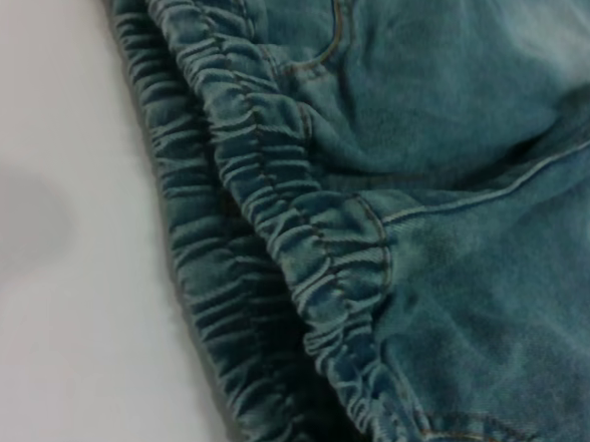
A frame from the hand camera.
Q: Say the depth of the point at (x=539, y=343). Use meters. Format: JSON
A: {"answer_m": 0.272}
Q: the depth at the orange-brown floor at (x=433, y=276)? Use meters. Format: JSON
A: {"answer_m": null}
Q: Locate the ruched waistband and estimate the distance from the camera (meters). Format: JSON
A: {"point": [275, 232], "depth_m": 0.194}
